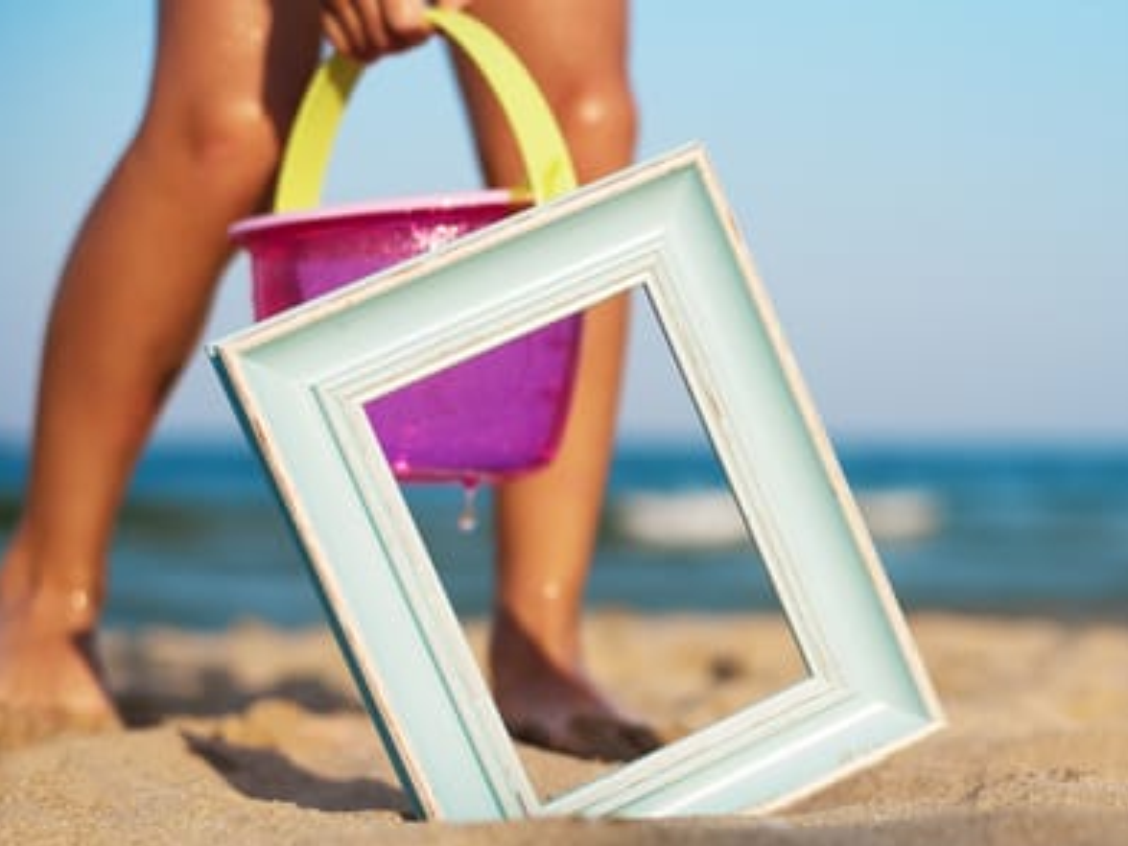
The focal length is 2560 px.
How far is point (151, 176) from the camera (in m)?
1.509
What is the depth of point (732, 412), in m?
1.158
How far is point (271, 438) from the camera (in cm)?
111.0
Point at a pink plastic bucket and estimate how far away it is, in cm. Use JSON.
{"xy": [447, 401], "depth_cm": 129.6}
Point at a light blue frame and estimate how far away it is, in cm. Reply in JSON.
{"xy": [740, 421], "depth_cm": 115.8}
